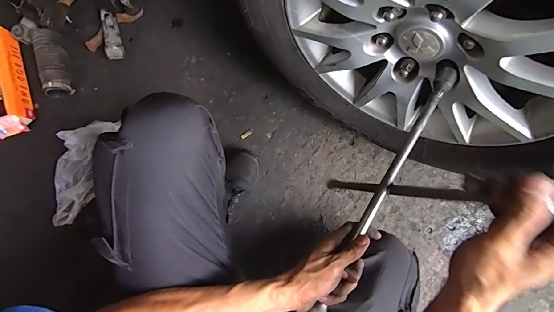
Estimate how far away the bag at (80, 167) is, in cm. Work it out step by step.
Edge pixels: (76, 128), (72, 223)
Real size: about 23.8 cm
Size in the image = sqrt((76 - 72)^2 + (223 - 128)^2) = 95 px
Focal length: about 290 px
Distance from the camera = focal length * real size / size in the image = 290 * 23.8 / 95 = 72.7 cm
